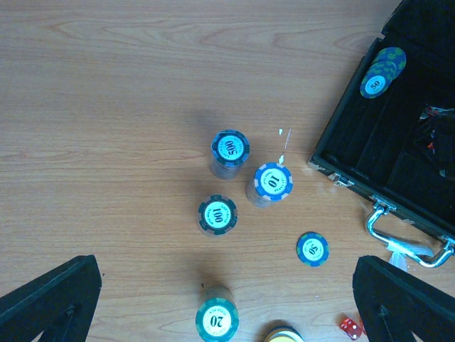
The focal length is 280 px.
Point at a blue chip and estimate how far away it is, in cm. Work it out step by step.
Pixel: (313, 251)
Opposite edges: (298, 241), (328, 256)
Span in the image = sqrt((328 - 298)^2 + (256 - 241)^2) = 34 px
True span ≈ 4.0 cm
Distance = focal length * true span / span in the image = 280 * 4.0 / 34 = 32.9 cm
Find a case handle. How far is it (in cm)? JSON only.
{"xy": [381, 208], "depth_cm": 33.3}
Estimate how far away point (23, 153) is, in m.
0.340
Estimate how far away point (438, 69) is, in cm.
36.5
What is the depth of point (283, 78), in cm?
39.0
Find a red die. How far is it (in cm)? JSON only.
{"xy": [348, 325], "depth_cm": 32.0}
